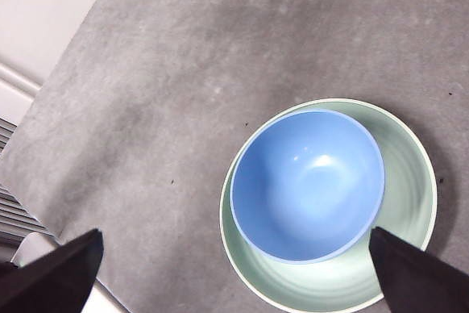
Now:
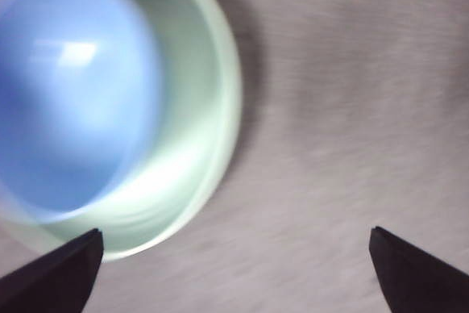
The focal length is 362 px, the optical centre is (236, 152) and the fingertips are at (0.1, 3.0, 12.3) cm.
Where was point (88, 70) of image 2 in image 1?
[321, 175]
